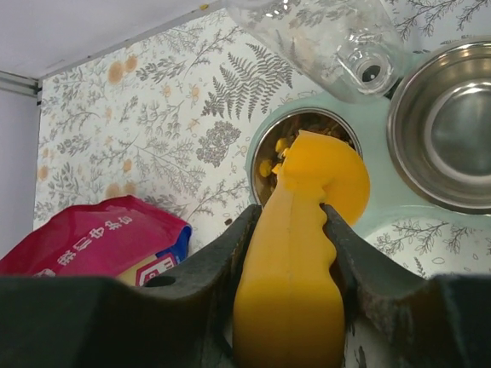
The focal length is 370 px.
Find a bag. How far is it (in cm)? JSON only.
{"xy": [116, 238], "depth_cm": 41.2}
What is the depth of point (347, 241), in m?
0.10
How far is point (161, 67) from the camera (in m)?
0.55
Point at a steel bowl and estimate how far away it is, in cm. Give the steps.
Position in the image: (488, 112)
Opposite edges: (488, 37), (488, 213)
Span in the image = 213 - 37 = 176 px
Actual span ≈ 12.9 cm
Distance = focal length × actual span / span in the image = 370 × 12.9 / 176 = 27.1 cm
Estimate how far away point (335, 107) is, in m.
0.34
